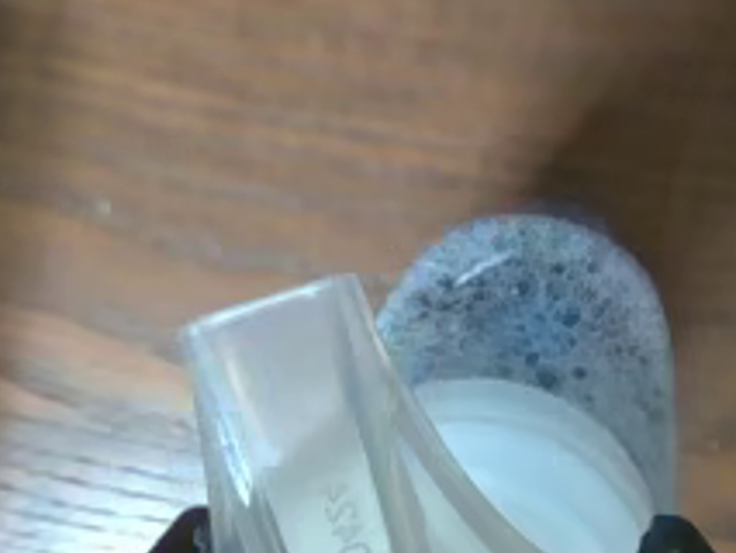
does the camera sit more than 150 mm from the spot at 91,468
Yes.
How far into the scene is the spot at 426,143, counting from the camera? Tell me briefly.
Around 270 mm.
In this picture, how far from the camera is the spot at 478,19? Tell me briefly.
Close to 266 mm.
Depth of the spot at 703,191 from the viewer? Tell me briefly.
The depth is 260 mm.
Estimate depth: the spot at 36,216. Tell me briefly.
Close to 288 mm.
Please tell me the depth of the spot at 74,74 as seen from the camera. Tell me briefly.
284 mm or so.
